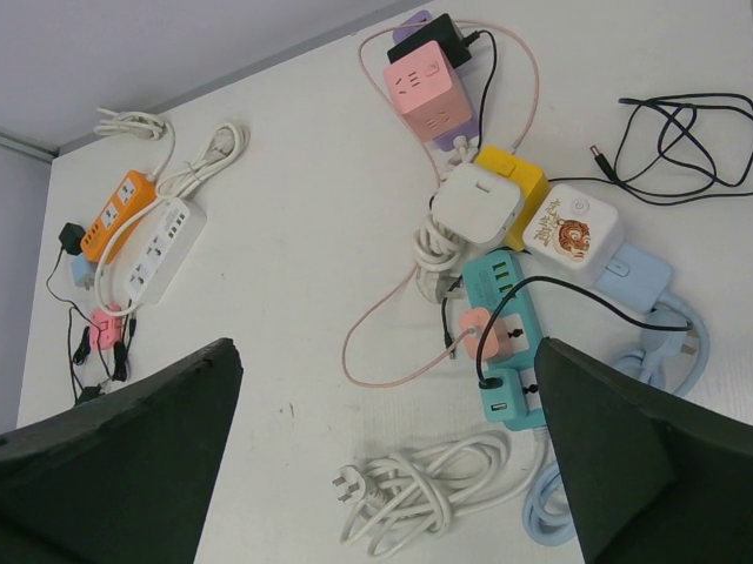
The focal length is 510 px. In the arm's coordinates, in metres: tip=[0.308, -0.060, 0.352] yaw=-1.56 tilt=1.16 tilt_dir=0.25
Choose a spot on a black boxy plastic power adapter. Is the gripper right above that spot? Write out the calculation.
Black boxy plastic power adapter: pixel (439, 32)
Going straight down, the gripper lands at: (578, 379)
Error right in the image ≈ -0.088 m
Error up in the image ≈ 0.328 m
Image right, in the arm's axes = (cos(yaw), sin(yaw)) = (cos(-1.56), sin(-1.56)) = (0.011, -1.000)
Image up, in the arm's axes = (-sin(yaw), cos(yaw)) = (1.000, 0.011)
Move = error right × image right + error up × image up = -0.088 × (0.011, -1.000) + 0.328 × (1.000, 0.011) = (0.327, 0.092) m
Target = tip + move = (0.308, -0.060) + (0.327, 0.092) = (0.635, 0.032) m
Distance to move = √(0.327² + 0.092²) = 0.340 m
Lined up (within 0.02 m)? 0.340 ≥ 0.02, so no
